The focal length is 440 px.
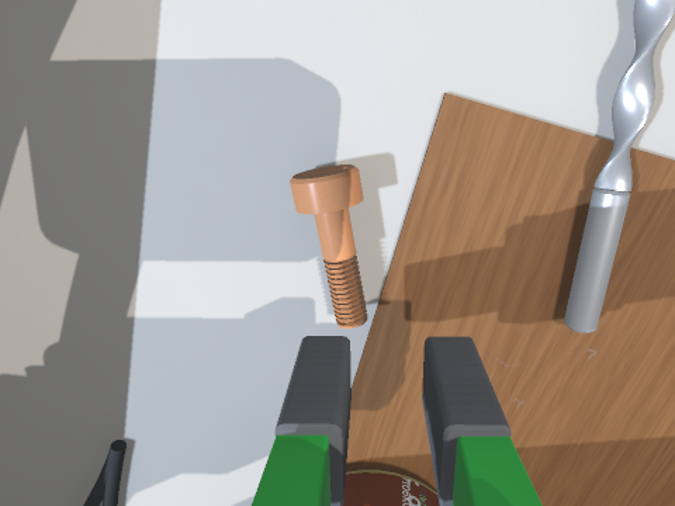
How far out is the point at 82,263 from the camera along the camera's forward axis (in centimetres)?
11.9

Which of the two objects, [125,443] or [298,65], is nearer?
[298,65]

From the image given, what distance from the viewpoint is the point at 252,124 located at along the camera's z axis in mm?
102

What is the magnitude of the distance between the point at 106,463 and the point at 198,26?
0.125 metres

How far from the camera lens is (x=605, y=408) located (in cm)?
11.7

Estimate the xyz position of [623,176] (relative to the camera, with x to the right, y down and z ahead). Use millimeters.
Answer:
(61, -16, 90)

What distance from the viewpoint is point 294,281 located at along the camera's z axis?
0.376 feet

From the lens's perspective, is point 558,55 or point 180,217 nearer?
point 558,55

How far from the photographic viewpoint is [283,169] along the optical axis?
0.343 ft

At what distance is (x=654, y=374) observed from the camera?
0.366ft

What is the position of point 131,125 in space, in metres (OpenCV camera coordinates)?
(-0.047, -0.029, 0.105)

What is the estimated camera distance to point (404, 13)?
9.0 centimetres

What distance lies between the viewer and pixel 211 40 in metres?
0.096

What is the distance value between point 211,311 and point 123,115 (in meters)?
0.052

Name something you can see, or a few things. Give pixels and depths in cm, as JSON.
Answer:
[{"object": "bolt", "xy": [335, 234], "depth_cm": 9.7}]
